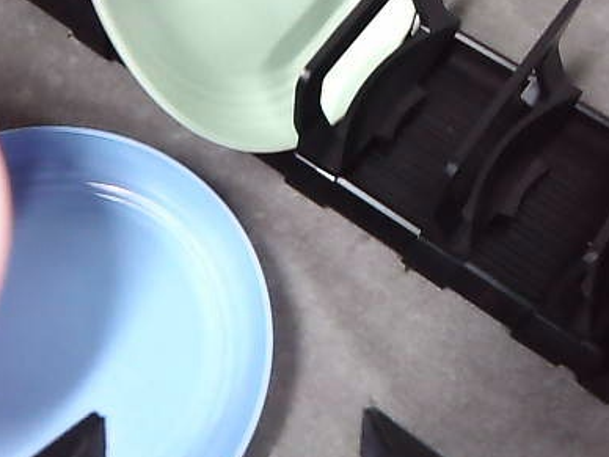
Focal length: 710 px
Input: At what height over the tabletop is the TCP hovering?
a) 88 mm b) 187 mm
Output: b
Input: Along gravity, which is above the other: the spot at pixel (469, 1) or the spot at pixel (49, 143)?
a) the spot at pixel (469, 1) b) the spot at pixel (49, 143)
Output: b
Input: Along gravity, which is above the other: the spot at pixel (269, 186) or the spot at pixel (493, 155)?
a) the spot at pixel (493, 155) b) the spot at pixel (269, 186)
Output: a
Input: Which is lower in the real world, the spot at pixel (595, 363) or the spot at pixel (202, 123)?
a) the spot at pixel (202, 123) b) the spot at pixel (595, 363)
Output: b
